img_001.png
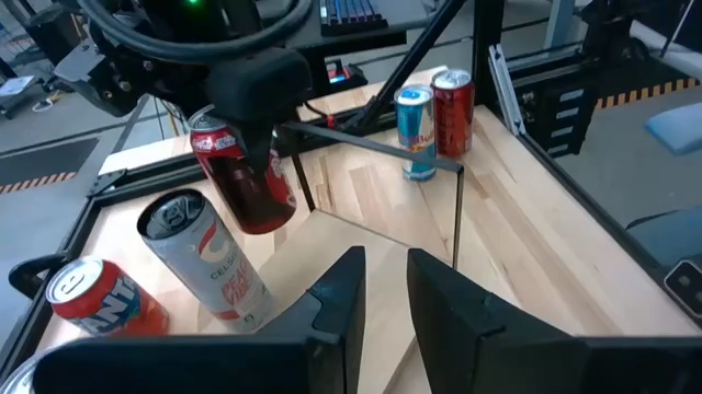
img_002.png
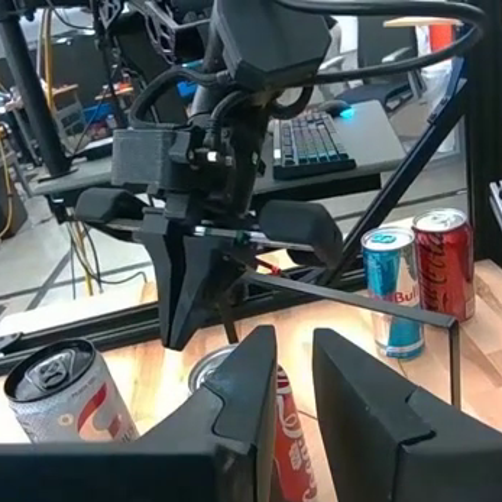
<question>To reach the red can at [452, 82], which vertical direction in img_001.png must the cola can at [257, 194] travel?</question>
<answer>Up</answer>
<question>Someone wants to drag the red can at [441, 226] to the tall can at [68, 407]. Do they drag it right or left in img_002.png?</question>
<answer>Left</answer>
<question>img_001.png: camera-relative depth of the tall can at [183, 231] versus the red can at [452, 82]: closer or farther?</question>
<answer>Closer</answer>
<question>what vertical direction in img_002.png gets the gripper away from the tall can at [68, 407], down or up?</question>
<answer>Up</answer>
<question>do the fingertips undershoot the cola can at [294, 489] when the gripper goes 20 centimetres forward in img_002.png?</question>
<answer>No</answer>
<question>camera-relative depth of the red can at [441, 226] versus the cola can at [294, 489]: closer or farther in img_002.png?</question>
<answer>Farther</answer>
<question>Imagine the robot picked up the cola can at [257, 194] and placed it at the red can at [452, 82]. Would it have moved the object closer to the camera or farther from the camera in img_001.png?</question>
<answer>Farther</answer>
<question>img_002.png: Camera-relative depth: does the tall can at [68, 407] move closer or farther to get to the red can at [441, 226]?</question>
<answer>Farther</answer>
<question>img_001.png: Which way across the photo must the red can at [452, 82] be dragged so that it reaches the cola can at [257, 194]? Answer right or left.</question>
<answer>Left</answer>
